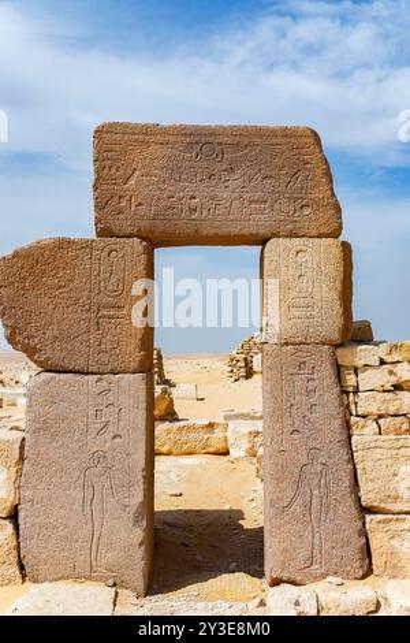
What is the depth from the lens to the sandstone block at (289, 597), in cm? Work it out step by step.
Opposite edges: (265, 598), (318, 600)
Physical span across the line of sight ≈ 38.2 cm
Span in pixels = √((318 - 265)² + (600 - 598)²) = 53 px
Focal length ≈ 570 px
Distance from the camera = focal length × physical span / span in pixels = 570 × 38.2 / 53 = 410.8 cm
